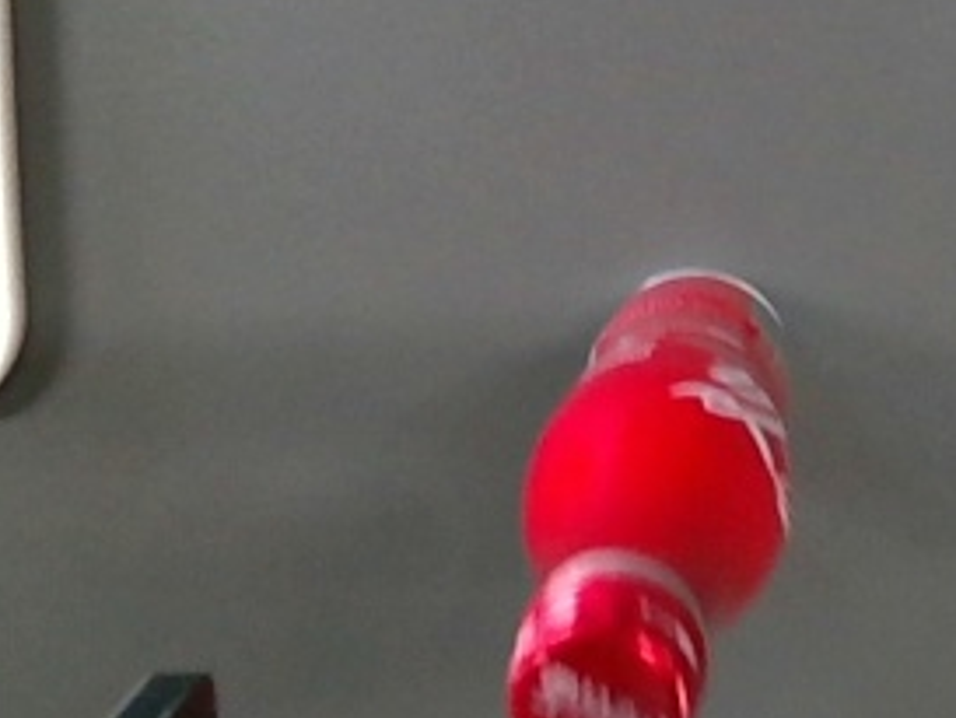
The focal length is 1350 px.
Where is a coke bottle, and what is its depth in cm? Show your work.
Position in the image: (656, 464)
Edges: (526, 518), (784, 541)
Size in the image = sqrt((784 - 526)^2 + (541 - 518)^2) = 259 px
Physical size ≈ 4.7 cm
Distance = focal length * physical size / size in the image = 1350 * 4.7 / 259 = 24.5 cm
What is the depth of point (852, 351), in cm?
36.5
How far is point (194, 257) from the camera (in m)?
0.371
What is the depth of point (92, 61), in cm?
36.5
